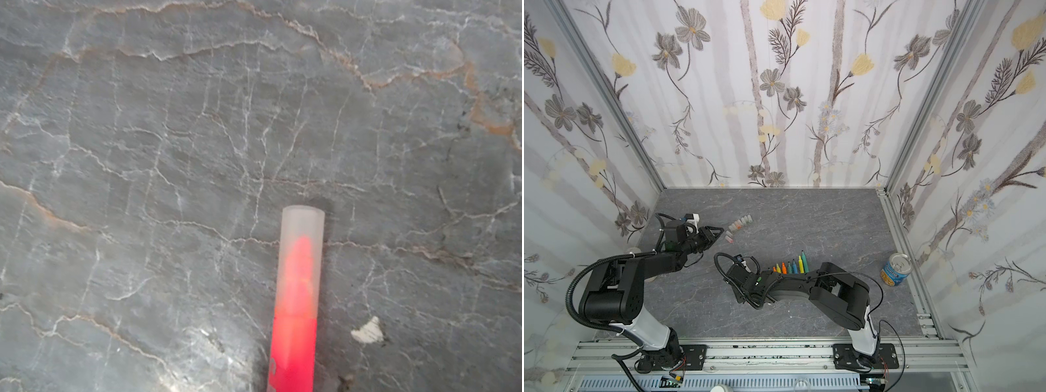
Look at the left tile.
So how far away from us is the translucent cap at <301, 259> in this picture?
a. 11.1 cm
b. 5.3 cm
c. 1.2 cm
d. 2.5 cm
a
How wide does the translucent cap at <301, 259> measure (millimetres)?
15 mm
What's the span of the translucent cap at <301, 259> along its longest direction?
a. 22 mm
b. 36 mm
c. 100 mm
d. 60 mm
b
